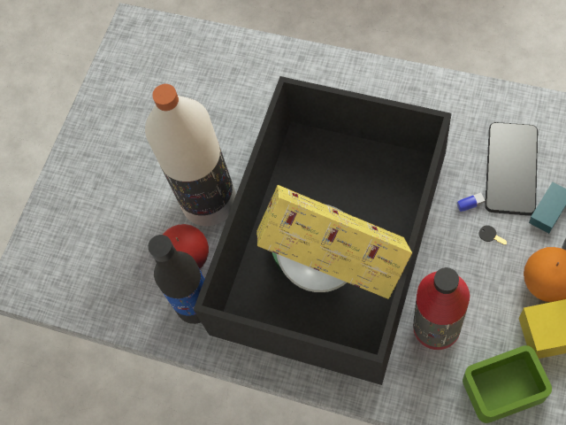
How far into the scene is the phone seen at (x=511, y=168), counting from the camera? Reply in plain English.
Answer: Estimated at 1.32 meters.
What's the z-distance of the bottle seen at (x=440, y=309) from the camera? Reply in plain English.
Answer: It's 1.09 meters away.
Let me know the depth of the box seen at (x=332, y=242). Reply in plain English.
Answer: 1.13 meters or so.
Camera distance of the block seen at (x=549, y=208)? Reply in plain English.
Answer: 1.27 meters or so.
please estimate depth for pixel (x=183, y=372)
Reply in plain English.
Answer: Approximately 1.98 meters.
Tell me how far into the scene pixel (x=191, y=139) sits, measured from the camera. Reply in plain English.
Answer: About 1.12 meters.
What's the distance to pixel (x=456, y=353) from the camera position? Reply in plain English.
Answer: 1.22 meters or so.
